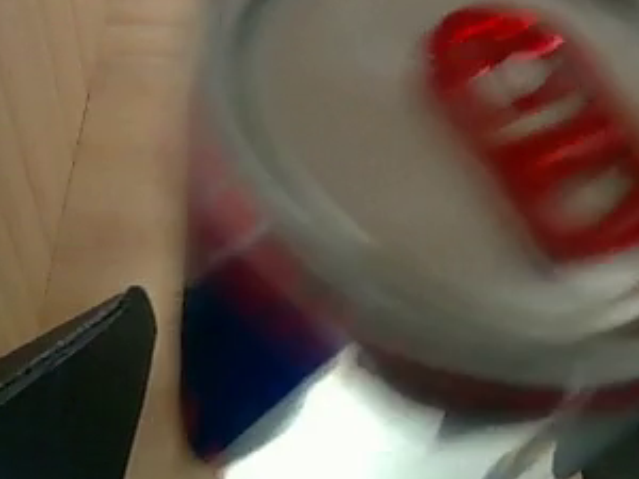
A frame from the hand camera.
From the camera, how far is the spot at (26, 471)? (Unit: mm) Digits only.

105

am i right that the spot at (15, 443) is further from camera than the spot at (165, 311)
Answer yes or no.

no

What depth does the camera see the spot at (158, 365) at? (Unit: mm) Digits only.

192

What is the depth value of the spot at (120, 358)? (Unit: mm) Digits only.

140

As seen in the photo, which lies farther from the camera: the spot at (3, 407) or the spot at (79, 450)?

spot at (79, 450)

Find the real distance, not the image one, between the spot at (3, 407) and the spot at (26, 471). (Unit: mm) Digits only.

11

